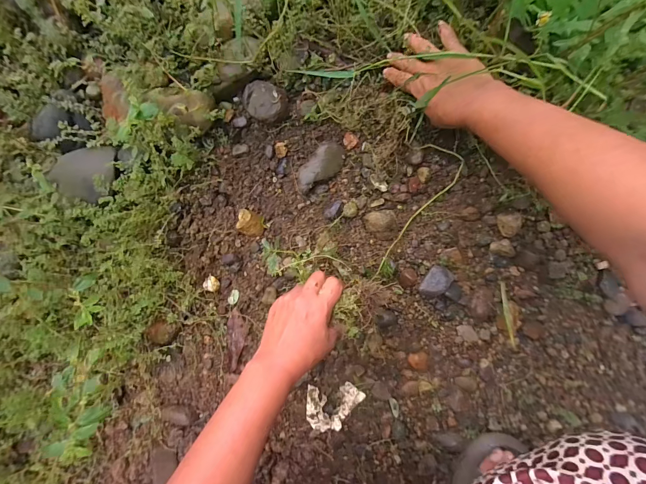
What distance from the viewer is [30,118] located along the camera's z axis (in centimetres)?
54.2

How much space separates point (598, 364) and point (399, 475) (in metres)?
0.34

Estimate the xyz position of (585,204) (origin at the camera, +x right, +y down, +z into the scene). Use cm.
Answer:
(20.7, -2.9, 24.6)

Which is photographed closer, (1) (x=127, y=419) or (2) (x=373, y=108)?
(2) (x=373, y=108)

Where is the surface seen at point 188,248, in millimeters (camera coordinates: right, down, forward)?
(-228, 11, 529)

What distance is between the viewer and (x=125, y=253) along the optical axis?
0.47 m

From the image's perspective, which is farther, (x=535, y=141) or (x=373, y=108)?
(x=373, y=108)

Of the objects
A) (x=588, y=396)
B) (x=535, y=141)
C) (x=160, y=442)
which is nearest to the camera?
(x=535, y=141)

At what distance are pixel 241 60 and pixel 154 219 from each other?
0.28 m

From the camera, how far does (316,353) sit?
13.23 inches

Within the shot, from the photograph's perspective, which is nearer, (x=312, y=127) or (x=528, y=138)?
(x=528, y=138)

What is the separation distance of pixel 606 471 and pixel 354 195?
1.279 feet

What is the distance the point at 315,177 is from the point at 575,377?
0.48 metres

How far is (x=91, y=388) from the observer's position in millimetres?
307

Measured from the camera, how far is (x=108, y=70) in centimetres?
49.1

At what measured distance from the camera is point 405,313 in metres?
0.48

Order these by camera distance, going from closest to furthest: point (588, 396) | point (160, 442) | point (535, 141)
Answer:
1. point (535, 141)
2. point (588, 396)
3. point (160, 442)

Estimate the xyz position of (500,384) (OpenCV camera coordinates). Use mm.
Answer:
(265, 213, 469)

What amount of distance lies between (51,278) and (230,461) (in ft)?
1.54

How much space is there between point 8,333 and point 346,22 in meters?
0.75

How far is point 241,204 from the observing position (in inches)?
20.51

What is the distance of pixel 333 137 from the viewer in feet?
1.65

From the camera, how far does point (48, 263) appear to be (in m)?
0.52
